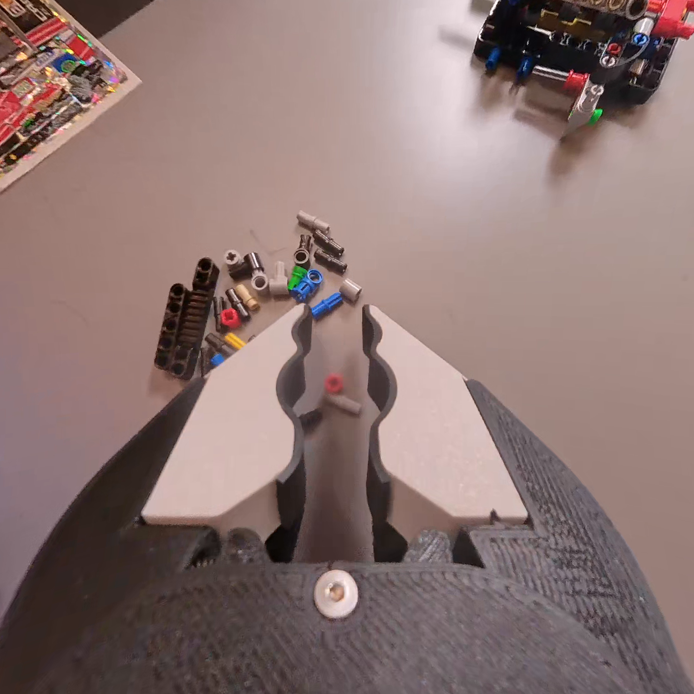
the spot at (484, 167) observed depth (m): 0.181
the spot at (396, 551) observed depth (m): 0.147
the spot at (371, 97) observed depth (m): 0.190
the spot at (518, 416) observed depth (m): 0.158
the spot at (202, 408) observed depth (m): 0.085
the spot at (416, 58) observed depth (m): 0.193
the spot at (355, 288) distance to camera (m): 0.162
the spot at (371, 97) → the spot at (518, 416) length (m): 0.173
